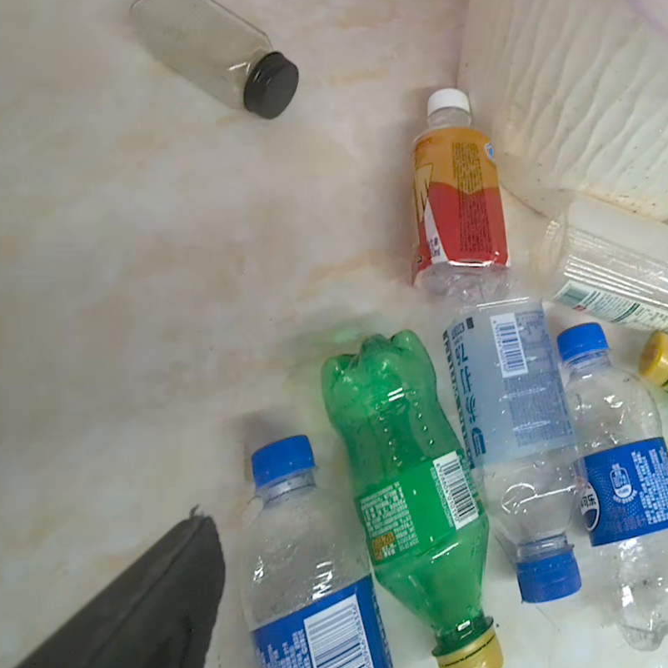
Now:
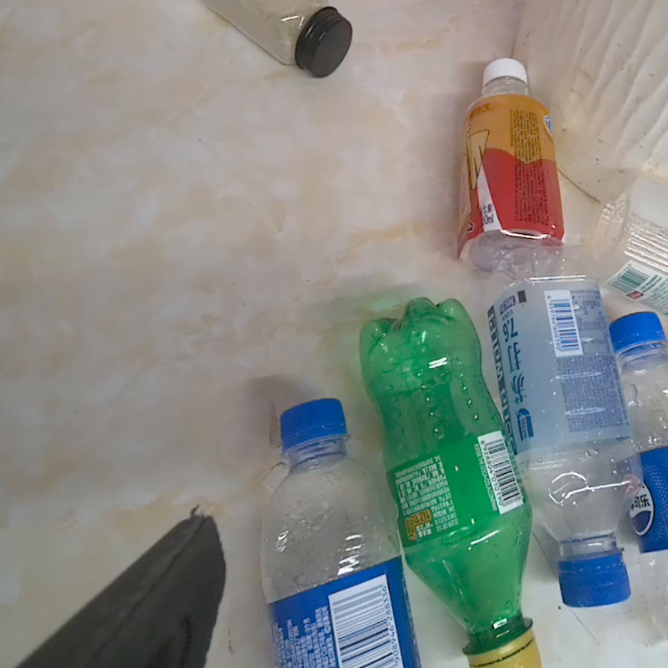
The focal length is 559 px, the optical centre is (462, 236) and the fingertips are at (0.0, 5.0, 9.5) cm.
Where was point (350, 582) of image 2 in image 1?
[322, 605]
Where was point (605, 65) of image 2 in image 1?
[534, 99]
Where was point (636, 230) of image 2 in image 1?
[574, 252]
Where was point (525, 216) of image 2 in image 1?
[470, 246]
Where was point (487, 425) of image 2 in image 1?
[442, 447]
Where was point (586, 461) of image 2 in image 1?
[535, 471]
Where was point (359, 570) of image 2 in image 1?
[330, 593]
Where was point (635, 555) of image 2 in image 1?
[586, 549]
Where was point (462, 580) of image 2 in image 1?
[428, 590]
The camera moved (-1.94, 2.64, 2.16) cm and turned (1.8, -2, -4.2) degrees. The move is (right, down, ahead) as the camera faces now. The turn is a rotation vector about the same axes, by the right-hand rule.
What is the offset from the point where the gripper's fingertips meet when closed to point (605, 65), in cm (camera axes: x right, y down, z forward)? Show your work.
Same point in image 1: (534, 99)
Lens distortion: small
Without the rotation = (534, 99) rotated by (-1.8, 2, 4.2) degrees = (563, 123)
Parallax in y = 123 - 65 = 58 px
Pixels from centre = 123 - 236 = -113 px
Depth = (focal length × move down - pixels from centre × move ahead) / parallax = (559 × 2.64 - (-113) × 2.16) / 58 = (1475.76 - (-244.08)) / 58 = 1719.84 / 58 = 29.7 cm
Right of the camera ≈ 7.6 cm
Down from the camera ≈ -8.5 cm
From the fingertips = (right, down, depth) - fingertips = (7.6, -8.5, 29.7) - (0.0, 5.0, 9.5) = (7.6, -13.5, 20.2) cm
Would the fingertips close on that exact spot? no
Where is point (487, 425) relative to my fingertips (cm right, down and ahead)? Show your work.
Same point in image 1: (442, 447)
Lens distortion: small
Without the rotation = (442, 447) rotated by (-1.8, 2, 4.2) degrees = (445, 466)
Parallax in x = 445 - 487 = -42 px
Pixels from centre = 445 - 462 = -17 px
Depth = (focal length × move right - pixels from centre × move ahead) / parallax = (559 × (-1.94) - (-17) × 2.16) / (-42) = (-1084.46 - (-36.72)) / (-42) = -1047.74 / (-42) = 24.9 cm
Right of the camera ≈ 1.1 cm
Down from the camera ≈ 7.8 cm
From the fingertips = (right, down, depth) - fingertips = (1.1, 7.8, 24.9) - (0.0, 5.0, 9.5) = (1.1, 2.8, 15.4) cm
Would the fingertips close on that exact spot? no
